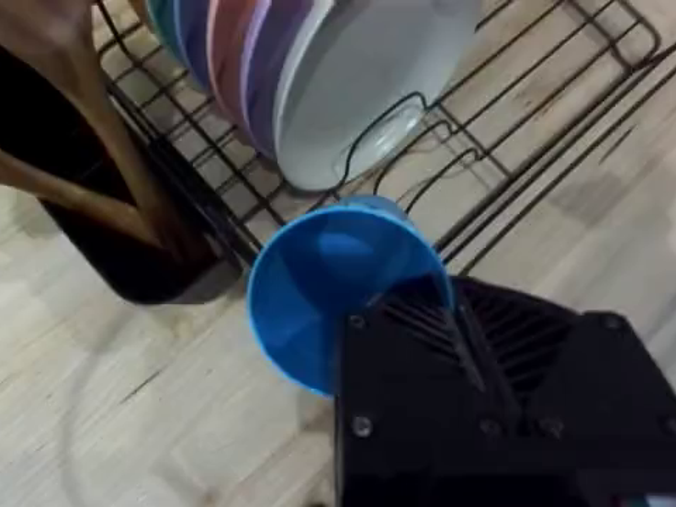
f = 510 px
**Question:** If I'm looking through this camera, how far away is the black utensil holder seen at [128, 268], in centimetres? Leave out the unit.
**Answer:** 25.8

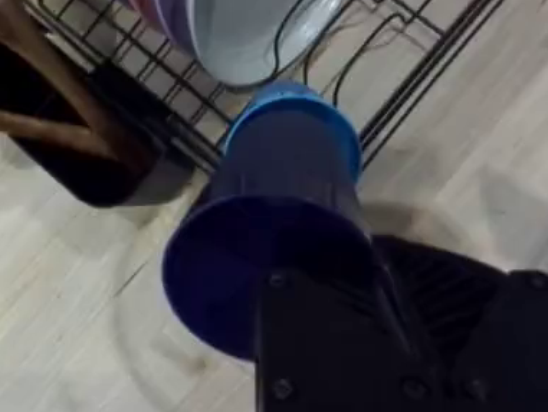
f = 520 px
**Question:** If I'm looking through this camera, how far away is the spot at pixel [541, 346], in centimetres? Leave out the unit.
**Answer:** 13.4

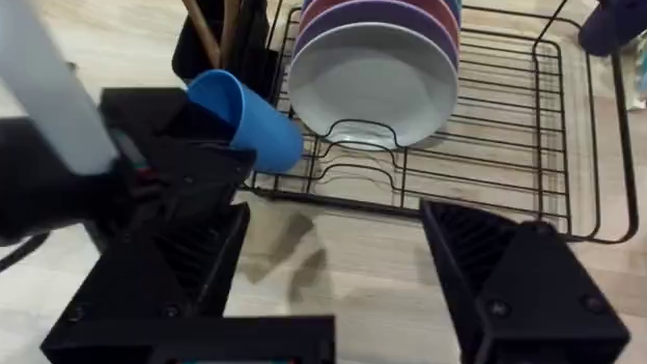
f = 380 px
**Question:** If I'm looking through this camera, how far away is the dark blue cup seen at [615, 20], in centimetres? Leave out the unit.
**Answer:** 44.7

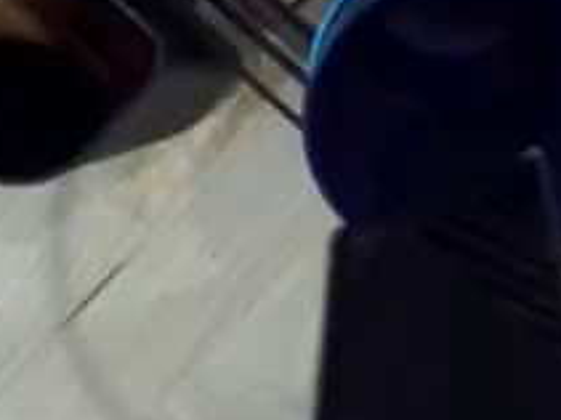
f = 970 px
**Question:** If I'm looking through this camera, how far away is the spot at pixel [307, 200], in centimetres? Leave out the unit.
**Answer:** 34.3

